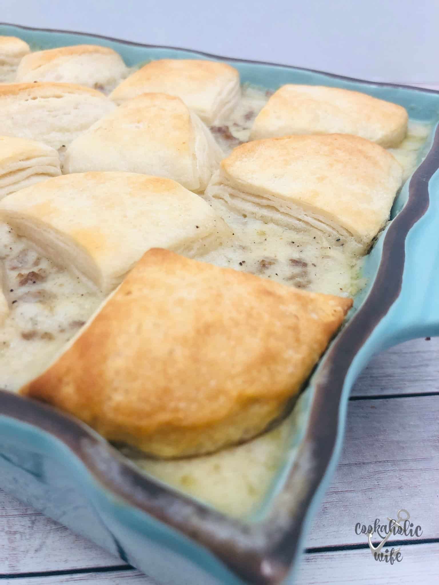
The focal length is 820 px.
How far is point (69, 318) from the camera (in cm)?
22.1
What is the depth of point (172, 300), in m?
0.204
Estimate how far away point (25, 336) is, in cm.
21.6
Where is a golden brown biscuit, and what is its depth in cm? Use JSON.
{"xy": [189, 357], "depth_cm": 19.4}
